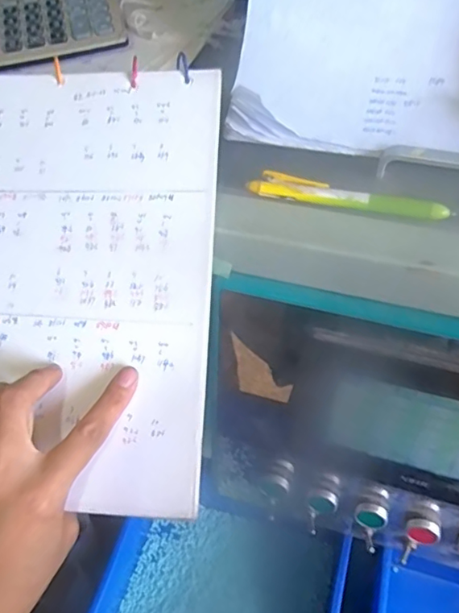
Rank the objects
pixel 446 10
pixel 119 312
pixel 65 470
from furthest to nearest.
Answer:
pixel 446 10 > pixel 119 312 > pixel 65 470

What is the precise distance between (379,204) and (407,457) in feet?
0.650

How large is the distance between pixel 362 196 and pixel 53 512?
27.4 cm

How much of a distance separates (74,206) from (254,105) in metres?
0.151

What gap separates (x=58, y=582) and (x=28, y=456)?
50.0 centimetres

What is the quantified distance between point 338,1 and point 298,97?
7.8 cm

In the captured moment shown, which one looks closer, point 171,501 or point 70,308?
point 171,501

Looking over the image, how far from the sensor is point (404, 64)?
414 millimetres

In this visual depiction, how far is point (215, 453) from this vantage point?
20.96 inches

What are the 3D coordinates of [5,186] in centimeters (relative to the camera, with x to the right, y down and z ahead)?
(-15.7, -8.4, 37.4)

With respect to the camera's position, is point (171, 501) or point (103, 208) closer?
point (171, 501)

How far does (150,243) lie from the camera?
14.07 inches

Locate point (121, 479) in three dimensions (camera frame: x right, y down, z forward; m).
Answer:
(-0.064, 0.102, 0.318)

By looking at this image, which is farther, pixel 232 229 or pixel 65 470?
pixel 232 229

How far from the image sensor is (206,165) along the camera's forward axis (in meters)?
0.365

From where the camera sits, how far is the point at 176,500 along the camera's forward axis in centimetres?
31.1

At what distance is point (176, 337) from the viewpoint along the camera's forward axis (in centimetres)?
33.8

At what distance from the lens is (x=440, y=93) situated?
41.0 centimetres

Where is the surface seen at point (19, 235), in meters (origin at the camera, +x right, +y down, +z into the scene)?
(-0.144, -0.049, 0.366)

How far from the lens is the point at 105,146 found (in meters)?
0.376

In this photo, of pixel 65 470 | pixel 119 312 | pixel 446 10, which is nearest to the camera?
pixel 65 470

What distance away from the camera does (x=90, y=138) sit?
378 mm

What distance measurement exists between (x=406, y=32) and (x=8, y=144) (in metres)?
0.307
